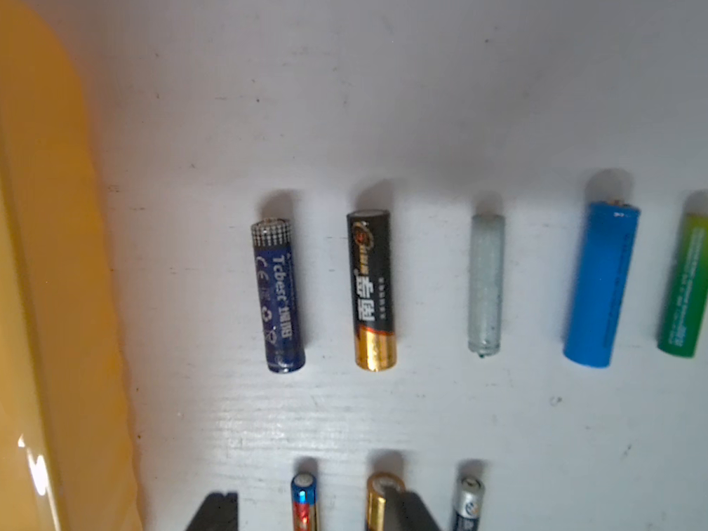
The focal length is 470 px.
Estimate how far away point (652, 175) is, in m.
0.149
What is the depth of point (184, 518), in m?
0.185
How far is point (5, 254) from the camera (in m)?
0.099
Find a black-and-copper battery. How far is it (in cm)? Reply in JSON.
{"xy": [368, 223], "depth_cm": 14.5}
